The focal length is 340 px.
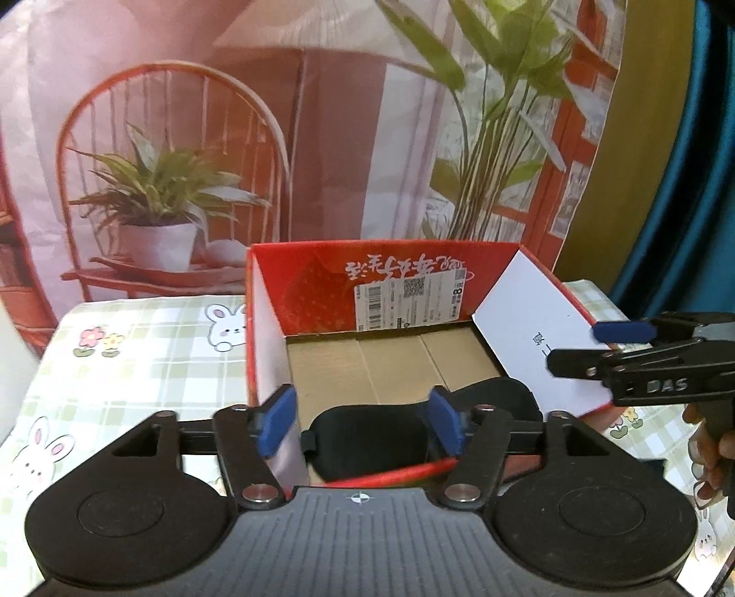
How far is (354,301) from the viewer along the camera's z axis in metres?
0.36

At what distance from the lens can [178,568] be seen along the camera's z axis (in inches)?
1.42

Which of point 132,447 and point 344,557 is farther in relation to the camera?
point 132,447

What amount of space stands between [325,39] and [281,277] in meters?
0.31

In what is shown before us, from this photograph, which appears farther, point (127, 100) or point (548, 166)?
point (548, 166)

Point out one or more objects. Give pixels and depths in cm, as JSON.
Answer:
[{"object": "open red cardboard box", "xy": [322, 285], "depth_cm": 34.0}, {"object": "black padded fabric eye mask", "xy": [372, 434], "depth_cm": 28.9}, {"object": "white shipping label", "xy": [409, 306], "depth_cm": 38.5}]

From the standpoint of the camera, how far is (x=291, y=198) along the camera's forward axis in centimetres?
47.4

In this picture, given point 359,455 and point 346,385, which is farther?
point 346,385

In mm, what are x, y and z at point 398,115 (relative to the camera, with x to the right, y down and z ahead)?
(50, -263, 408)

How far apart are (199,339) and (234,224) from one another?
0.653 ft

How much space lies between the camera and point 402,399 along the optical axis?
34.0cm

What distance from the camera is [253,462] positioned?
2.78 inches

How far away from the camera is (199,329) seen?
0.38 meters

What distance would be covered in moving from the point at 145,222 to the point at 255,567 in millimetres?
551

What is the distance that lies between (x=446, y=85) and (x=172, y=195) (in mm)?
420

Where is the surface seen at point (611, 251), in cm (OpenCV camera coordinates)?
(56.3, -13.1, 61.5)

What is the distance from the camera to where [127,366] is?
1.055 ft

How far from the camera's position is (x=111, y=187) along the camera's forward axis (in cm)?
40.1
